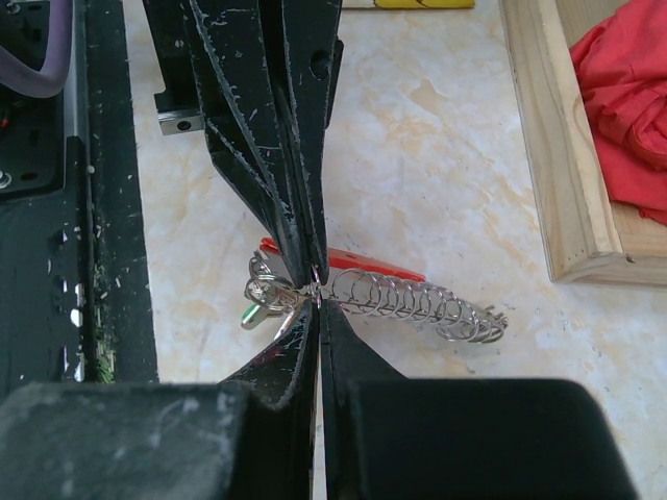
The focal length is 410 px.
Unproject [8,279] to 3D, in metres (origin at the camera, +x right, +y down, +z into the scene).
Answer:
(-0.207, 0.017, 0.258)

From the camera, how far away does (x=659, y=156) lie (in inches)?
10.96

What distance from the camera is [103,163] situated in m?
0.320

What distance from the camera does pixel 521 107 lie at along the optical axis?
347 millimetres

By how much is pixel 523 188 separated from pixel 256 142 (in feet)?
0.828

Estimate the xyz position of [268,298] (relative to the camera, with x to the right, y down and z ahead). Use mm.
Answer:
(-29, 20, 180)

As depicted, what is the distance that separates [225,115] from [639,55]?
29.8cm

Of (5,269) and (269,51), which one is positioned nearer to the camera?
(269,51)

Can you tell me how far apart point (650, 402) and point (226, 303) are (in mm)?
277

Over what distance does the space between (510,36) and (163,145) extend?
1.072 ft

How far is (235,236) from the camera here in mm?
285

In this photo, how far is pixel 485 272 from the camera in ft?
0.938

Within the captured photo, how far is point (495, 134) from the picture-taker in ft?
1.110

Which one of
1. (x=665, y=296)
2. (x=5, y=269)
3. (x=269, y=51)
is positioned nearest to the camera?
(x=269, y=51)

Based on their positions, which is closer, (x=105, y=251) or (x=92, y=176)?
(x=105, y=251)

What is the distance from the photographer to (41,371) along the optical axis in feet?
0.783

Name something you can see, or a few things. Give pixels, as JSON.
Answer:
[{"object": "green key", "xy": [250, 315]}, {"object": "red key", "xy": [374, 264]}, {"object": "keyring", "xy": [417, 300]}]

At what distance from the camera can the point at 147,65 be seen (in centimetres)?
34.6
